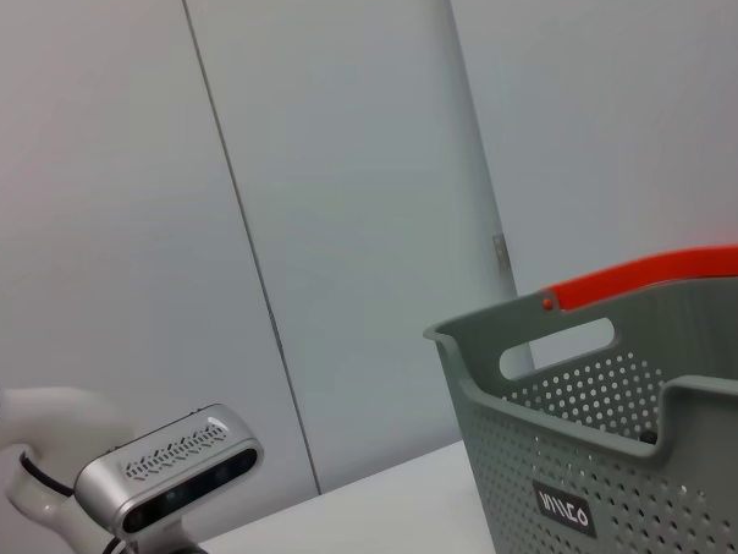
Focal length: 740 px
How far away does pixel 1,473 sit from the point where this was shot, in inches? roughly 30.3 inches
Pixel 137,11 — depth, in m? roughly 0.794 metres
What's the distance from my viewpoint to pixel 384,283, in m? roughly 0.889 metres
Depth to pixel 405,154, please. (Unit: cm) roughly 89.1 centimetres
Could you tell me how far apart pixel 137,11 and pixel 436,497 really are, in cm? roughly 59.2 centimetres
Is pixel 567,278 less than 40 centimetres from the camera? no
